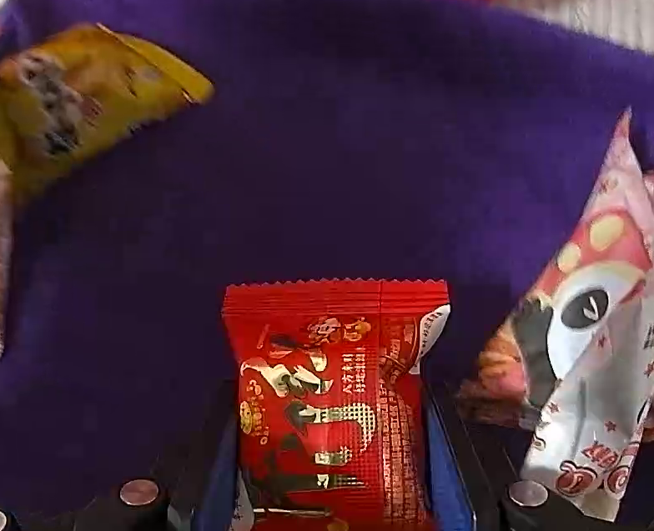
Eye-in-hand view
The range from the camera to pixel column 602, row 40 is 5in.
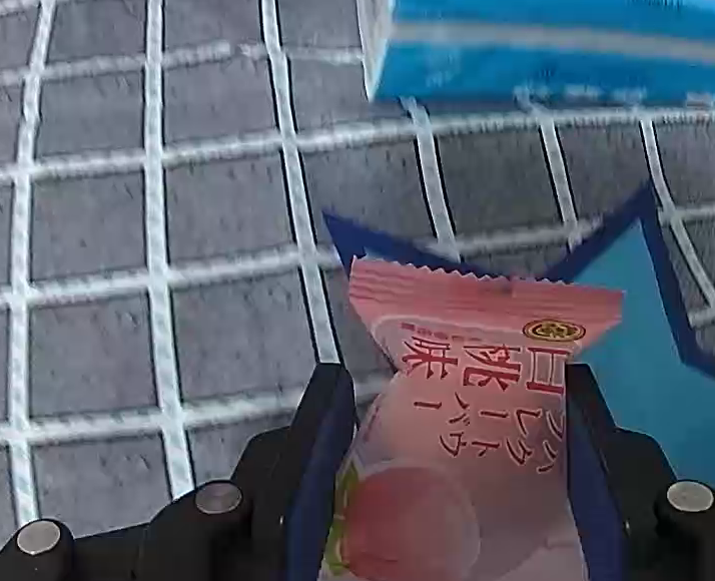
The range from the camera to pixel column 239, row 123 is 7in.
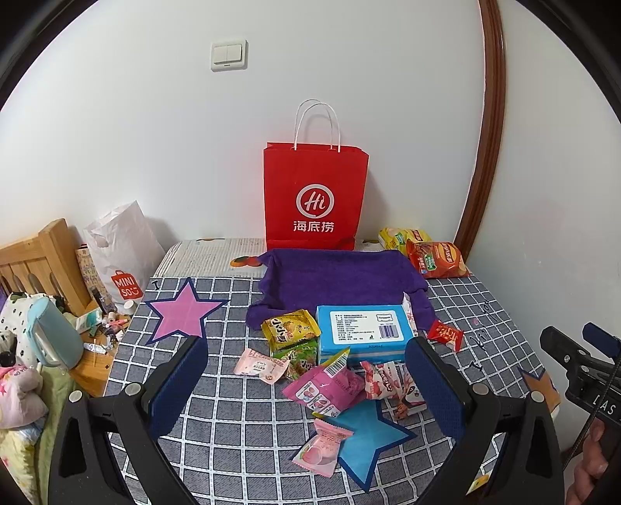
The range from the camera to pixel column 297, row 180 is 19in.
